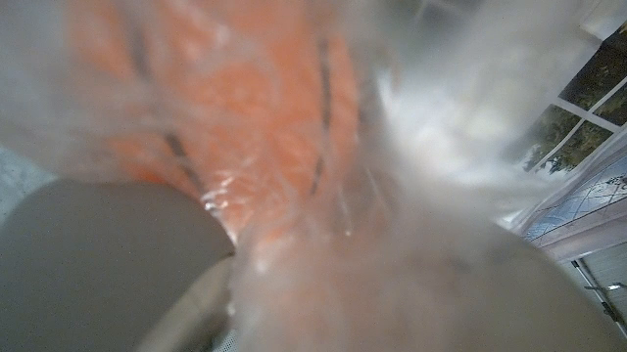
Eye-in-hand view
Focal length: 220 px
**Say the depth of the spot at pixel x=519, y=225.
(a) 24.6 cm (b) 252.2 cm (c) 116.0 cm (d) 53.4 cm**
d

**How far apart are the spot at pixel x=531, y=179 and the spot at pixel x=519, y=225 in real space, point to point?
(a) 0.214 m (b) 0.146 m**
b

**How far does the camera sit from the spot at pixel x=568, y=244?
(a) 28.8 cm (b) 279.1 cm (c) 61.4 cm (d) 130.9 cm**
c

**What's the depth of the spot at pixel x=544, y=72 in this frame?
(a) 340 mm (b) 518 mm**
a

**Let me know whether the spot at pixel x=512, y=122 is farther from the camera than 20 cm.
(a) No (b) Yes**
b

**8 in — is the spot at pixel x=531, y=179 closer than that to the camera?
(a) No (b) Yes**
a

